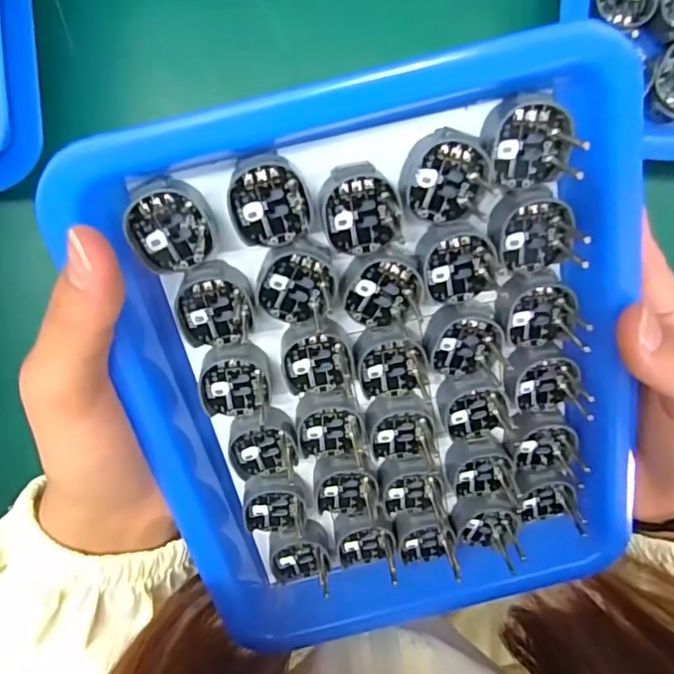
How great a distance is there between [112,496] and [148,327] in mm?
58

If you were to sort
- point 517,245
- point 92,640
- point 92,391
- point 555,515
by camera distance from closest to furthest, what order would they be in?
point 92,391
point 517,245
point 92,640
point 555,515

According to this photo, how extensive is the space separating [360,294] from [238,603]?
5.48 inches

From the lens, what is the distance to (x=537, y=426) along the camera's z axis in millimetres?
232

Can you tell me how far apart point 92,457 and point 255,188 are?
0.322 ft

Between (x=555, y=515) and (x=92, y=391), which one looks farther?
(x=555, y=515)

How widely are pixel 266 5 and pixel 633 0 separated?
5.58 inches

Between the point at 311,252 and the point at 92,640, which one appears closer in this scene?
the point at 311,252

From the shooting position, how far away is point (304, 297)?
0.198m

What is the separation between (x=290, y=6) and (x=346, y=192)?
0.094 metres

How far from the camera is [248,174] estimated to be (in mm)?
178

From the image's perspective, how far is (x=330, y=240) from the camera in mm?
189

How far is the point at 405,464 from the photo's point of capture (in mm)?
234

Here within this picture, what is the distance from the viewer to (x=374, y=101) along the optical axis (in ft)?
0.575

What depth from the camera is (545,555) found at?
0.857 ft

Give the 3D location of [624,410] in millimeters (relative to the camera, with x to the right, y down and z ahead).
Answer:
(108, 28, 220)

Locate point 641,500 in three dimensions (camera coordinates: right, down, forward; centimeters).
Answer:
(12.4, 6.7, 23.8)

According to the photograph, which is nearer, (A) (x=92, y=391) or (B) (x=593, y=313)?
(A) (x=92, y=391)

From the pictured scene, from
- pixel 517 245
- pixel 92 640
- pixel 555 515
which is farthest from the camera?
pixel 555 515

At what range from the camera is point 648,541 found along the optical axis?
251 millimetres

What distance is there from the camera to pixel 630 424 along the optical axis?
8.74 inches

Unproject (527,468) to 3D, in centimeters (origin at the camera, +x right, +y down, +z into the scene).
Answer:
(7.9, 5.5, 24.3)

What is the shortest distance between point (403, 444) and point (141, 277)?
0.116m
